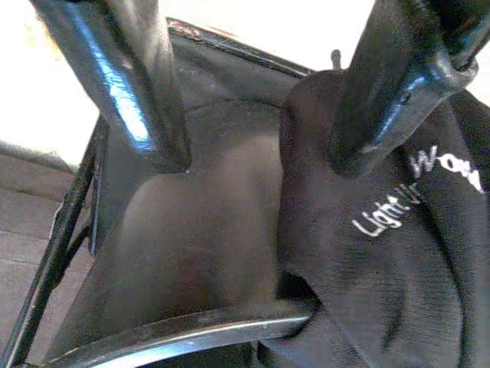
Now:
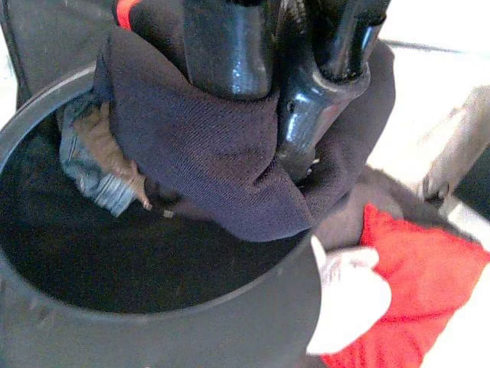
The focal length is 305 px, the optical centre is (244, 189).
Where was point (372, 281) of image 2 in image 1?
out of view
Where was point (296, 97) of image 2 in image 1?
moved
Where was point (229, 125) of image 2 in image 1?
moved
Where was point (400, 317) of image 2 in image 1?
out of view
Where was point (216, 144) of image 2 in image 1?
moved
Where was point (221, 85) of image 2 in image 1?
moved
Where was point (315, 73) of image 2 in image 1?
moved
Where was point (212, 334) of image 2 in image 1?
out of view
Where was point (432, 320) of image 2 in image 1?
out of view
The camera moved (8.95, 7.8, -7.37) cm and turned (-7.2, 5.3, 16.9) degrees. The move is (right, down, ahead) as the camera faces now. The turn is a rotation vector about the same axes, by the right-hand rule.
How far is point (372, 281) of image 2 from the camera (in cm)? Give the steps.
Same point in image 1: out of view, so can't triangulate
Estimated depth ≈ 70.7 cm
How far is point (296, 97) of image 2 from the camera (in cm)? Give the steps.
Same point in image 1: it moved, so can't triangulate
Estimated depth ≈ 6.6 cm
